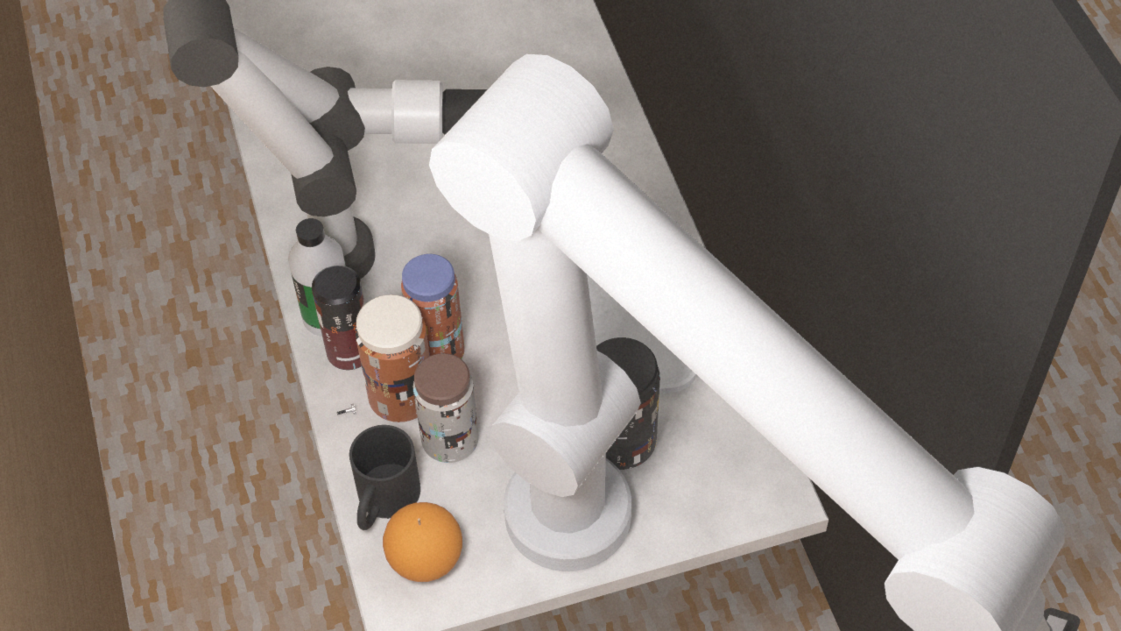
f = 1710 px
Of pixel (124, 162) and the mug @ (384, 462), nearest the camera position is the mug @ (384, 462).
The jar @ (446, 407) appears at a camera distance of 178 centimetres.
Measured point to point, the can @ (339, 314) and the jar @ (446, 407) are 17 centimetres apart.
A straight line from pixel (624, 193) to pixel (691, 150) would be 138 centimetres long.
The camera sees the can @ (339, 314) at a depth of 185 centimetres.
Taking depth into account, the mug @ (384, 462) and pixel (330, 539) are 85 centimetres apart.
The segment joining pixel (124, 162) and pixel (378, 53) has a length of 106 centimetres.
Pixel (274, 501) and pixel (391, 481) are 99 centimetres apart.
